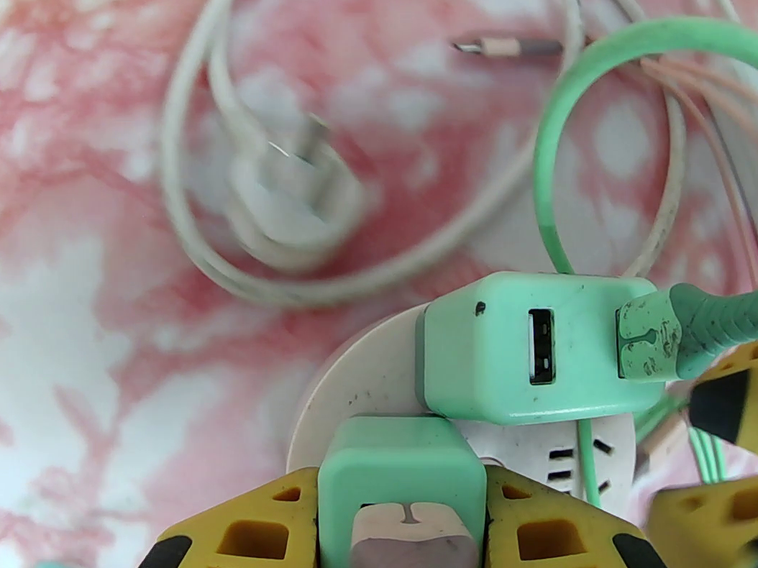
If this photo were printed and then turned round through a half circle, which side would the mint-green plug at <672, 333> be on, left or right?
Left.

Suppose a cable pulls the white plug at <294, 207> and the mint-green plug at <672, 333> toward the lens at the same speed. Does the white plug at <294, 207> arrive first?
No.

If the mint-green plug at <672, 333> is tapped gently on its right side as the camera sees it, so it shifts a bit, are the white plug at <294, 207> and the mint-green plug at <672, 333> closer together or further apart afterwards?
Closer together.

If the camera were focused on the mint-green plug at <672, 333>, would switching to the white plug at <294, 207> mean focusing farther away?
Yes.

